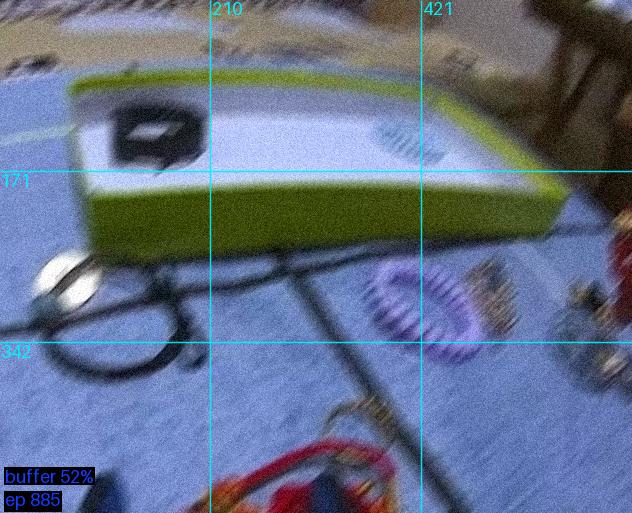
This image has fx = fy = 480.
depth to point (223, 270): 18.6 cm
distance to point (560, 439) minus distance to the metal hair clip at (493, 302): -5.4 cm
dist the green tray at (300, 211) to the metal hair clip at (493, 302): 10.0 cm
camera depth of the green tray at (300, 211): 19.4 cm
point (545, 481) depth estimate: 14.4 cm
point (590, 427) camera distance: 17.3 cm
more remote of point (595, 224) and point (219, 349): point (595, 224)
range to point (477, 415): 16.0 cm
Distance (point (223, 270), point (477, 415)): 11.0 cm
